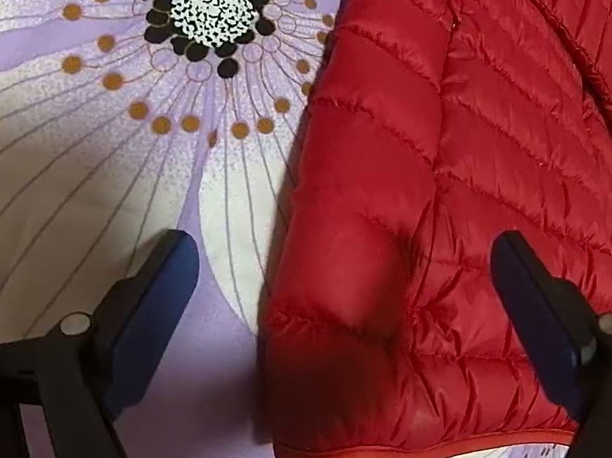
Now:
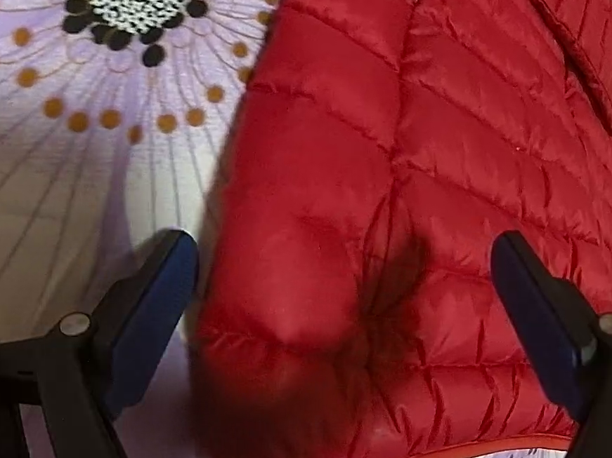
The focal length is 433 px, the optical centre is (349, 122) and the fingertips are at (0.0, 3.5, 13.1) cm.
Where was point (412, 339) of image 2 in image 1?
[450, 331]
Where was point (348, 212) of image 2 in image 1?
[400, 215]
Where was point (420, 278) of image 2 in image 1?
[458, 276]
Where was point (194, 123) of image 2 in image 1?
[265, 130]
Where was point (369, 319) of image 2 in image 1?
[414, 311]
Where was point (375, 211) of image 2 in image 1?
[421, 215]
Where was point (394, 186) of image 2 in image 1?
[437, 194]
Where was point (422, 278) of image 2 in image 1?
[460, 276]
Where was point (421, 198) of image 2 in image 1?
[460, 205]
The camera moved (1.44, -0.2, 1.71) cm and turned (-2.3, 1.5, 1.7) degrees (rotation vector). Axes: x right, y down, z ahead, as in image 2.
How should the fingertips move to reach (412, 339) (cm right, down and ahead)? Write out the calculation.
Match in image 1: (450, 331)
Lens distortion: too large to triangulate
Estimated depth ≈ 12.8 cm
Right of the camera ≈ 2.1 cm
Down from the camera ≈ 7.1 cm
From the fingertips = (right, down, depth) - fingertips = (2.1, 7.1, 12.8) - (0.0, 3.5, 13.1) = (2.1, 3.6, -0.3) cm
Would the fingertips close on that exact spot? no
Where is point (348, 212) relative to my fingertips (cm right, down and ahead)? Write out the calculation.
Match in image 1: (400, 215)
Lens distortion: small
Without the rotation = (400, 215) rotated by (2.3, -1.5, -1.7) degrees = (391, 195)
Disparity in x = 391 - 348 = 43 px
Pixels from centre = 391 - 349 = 42 px
Depth = (focal length × move right - pixels from centre × move ahead) / disparity = (433 × 1.44 - 42 × 1.71) / 43 = (623.52 - 71.82) / 43 = 551.7 / 43 = 12.8 cm
Right of the camera = (x - centre x) × depth / focal length = (348 - 349) × 12.8 / 433 = 0.0 cm
Down from the camera = (y - centre y) × depth / focal length = (212 - 122) × 12.8 / 433 = 2.7 cm
From the fingertips = (right, down, depth) - fingertips = (0.0, 2.7, 12.8) - (0.0, 3.5, 13.1) = (0.0, -0.8, -0.3) cm
Would the fingertips close on that exact spot? yes
